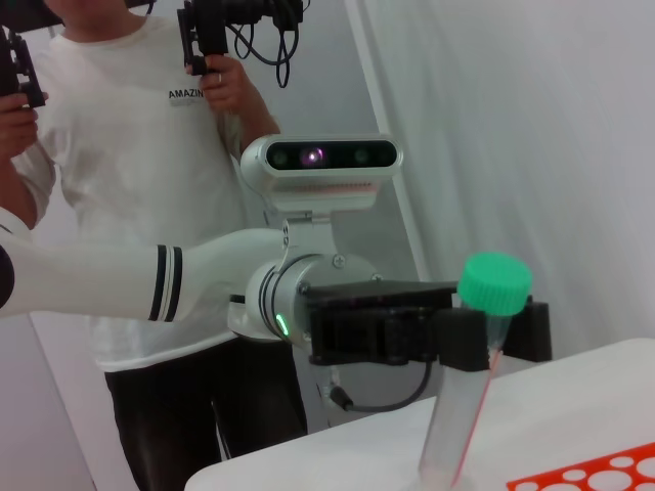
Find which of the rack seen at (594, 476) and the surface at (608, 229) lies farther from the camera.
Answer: the surface at (608, 229)
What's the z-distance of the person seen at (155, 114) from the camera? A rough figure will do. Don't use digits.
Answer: ninety-seven centimetres
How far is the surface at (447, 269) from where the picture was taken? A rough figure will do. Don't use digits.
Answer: one hundred fifty centimetres
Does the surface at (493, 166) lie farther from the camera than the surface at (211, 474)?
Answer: yep
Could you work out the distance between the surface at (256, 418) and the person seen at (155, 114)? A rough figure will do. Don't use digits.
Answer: fifty-two centimetres
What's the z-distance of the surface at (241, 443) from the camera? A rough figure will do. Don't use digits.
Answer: one hundred seven centimetres
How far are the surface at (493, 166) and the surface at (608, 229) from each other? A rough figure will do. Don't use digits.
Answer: thirty-three centimetres
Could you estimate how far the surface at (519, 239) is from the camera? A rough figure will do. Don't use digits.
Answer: one hundred seven centimetres
